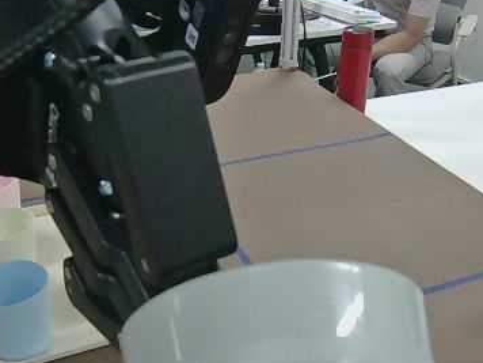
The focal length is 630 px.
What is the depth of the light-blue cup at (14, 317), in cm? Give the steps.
Actual size: about 10.0 cm
Edges: (1, 262), (25, 359)
Apparent size = sqrt((25 - 1)^2 + (359 - 262)^2) = 100 px
Distance = focal length * actual size / apparent size = 630 * 10.0 / 100 = 63.0 cm
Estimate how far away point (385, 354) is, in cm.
14.2
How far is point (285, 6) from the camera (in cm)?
136.1
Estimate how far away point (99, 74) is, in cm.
19.5
